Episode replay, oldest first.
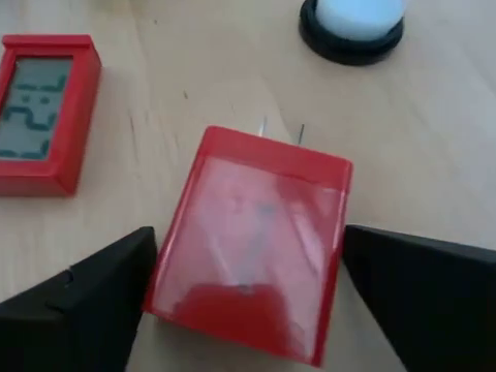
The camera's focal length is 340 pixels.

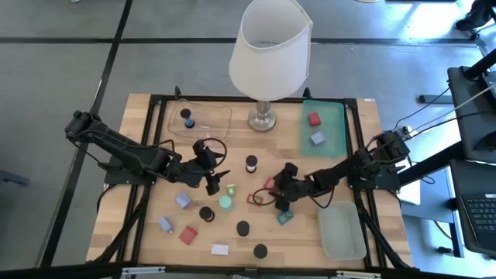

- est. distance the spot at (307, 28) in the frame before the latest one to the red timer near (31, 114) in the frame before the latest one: 11.8cm
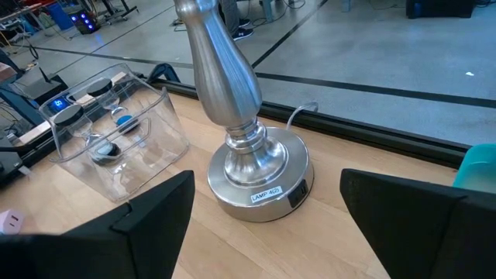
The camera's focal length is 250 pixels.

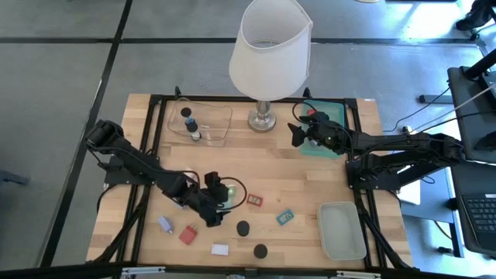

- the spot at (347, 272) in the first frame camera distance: 11.2cm
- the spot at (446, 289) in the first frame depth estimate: 6.9cm
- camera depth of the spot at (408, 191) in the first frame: 12.6cm
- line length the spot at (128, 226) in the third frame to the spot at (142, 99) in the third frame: 50.2cm
